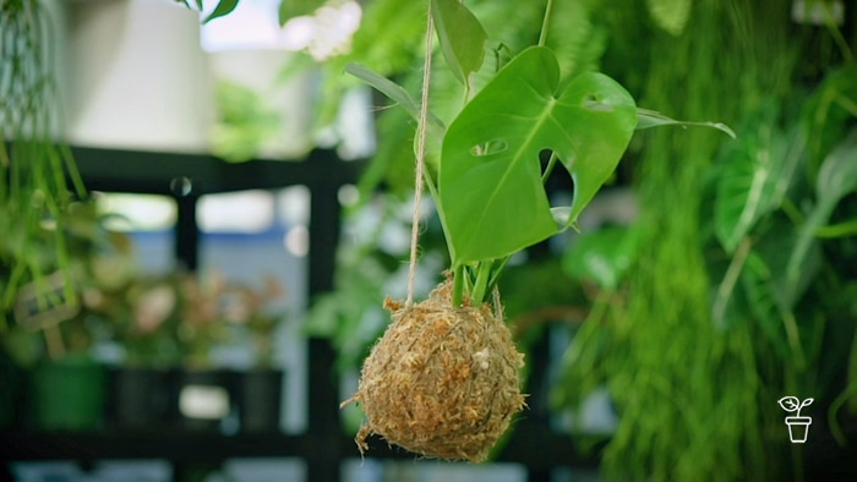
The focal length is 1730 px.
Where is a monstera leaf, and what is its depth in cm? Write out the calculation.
Pixel: (514, 149)
Endpoints: (448, 237), (600, 74)
Size in pixels = √((600 − 448)² + (237 − 74)²) = 223 px
Actual size ≈ 16.1 cm
Distance = focal length × actual size ÷ size in pixels = 1730 × 16.1 ÷ 223 = 124.9 cm
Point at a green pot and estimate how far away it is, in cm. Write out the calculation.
Pixel: (67, 394)
Endpoints: (31, 417), (105, 370)
Size in pixels = √((105 − 31)² + (417 − 370)²) = 88 px
Actual size ≈ 14.3 cm
Distance = focal length × actual size ÷ size in pixels = 1730 × 14.3 ÷ 88 = 281.1 cm
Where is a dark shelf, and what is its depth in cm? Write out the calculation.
Pixel: (205, 171)
Endpoints: (77, 166), (359, 171)
Size in pixels = √((359 − 77)² + (171 − 166)²) = 282 px
Actual size ≈ 47.8 cm
Distance = focal length × actual size ÷ size in pixels = 1730 × 47.8 ÷ 282 = 293.2 cm
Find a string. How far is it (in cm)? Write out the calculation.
Pixel: (420, 162)
Endpoints: (408, 306), (430, 3)
Size in pixels = √((430 − 408)² + (306 − 3)²) = 304 px
Actual size ≈ 23.0 cm
Distance = focal length × actual size ÷ size in pixels = 1730 × 23.0 ÷ 304 = 130.9 cm
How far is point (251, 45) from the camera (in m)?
3.128
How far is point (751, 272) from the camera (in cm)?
227.8
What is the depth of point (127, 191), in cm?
306.6
